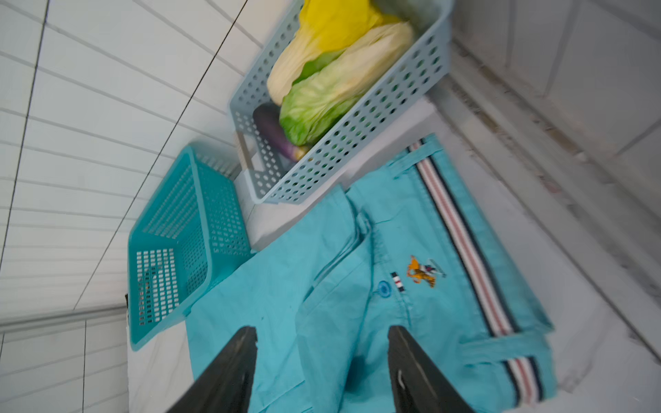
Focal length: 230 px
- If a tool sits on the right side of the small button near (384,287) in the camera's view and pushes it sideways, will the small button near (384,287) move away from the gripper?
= no
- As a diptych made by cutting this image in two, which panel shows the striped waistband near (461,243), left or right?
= right
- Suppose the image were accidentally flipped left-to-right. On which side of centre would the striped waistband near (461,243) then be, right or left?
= left
